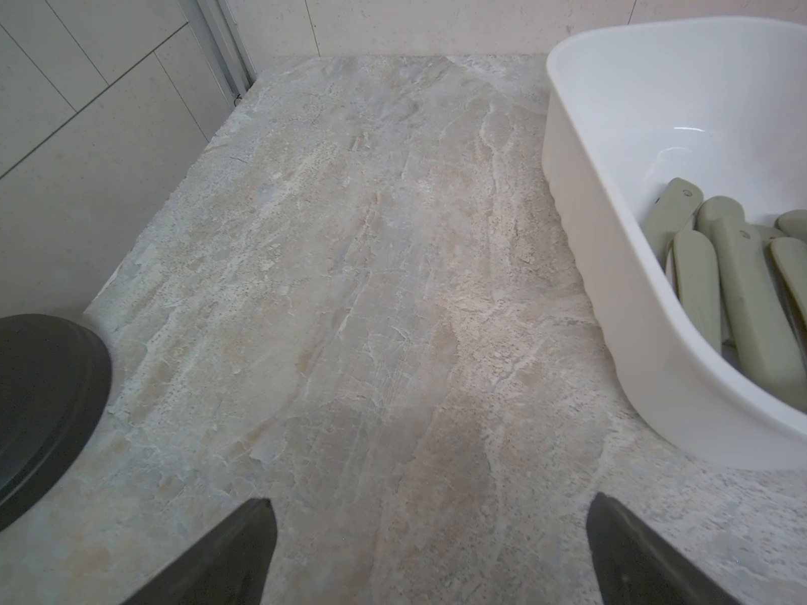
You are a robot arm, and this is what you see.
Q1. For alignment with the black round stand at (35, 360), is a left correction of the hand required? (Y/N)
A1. Y

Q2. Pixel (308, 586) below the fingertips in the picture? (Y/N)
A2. Y

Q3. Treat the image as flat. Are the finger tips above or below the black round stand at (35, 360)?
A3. below

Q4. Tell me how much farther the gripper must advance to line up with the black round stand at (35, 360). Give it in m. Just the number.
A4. 0.074

